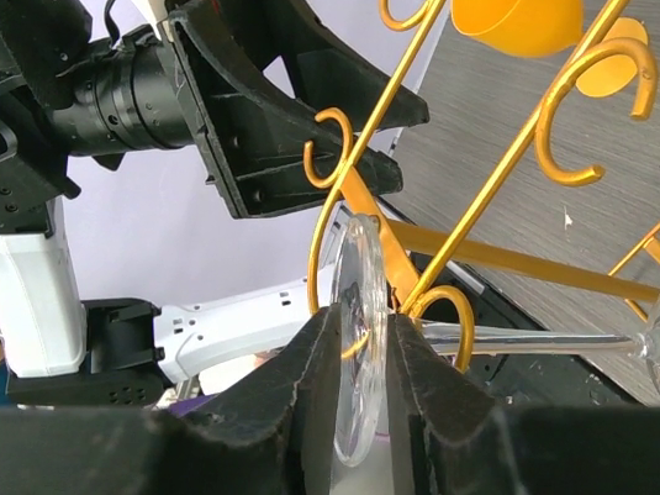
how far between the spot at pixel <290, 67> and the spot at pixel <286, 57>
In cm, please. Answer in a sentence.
It comes to 0.6 centimetres.
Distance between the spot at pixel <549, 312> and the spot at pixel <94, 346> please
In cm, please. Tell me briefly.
Best guess: 42.7 centimetres.
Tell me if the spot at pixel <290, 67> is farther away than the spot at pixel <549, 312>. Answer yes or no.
No
